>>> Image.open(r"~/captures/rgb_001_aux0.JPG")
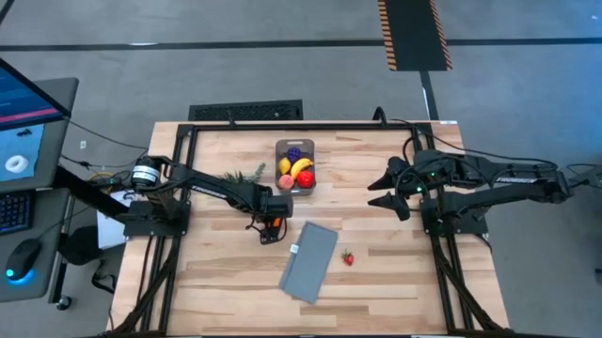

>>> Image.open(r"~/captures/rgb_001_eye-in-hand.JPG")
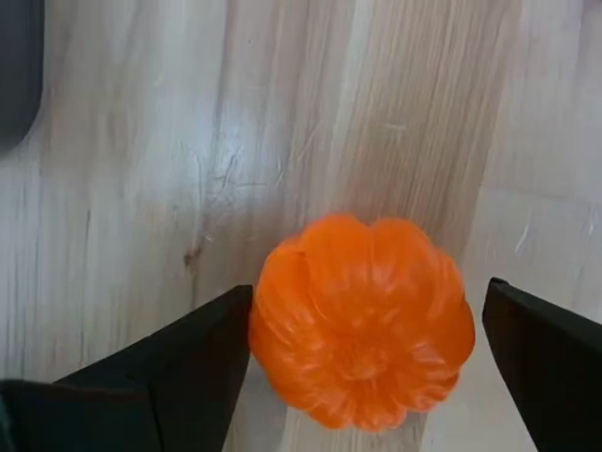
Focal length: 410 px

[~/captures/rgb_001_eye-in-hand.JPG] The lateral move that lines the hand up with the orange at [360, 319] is 0.4 cm left.
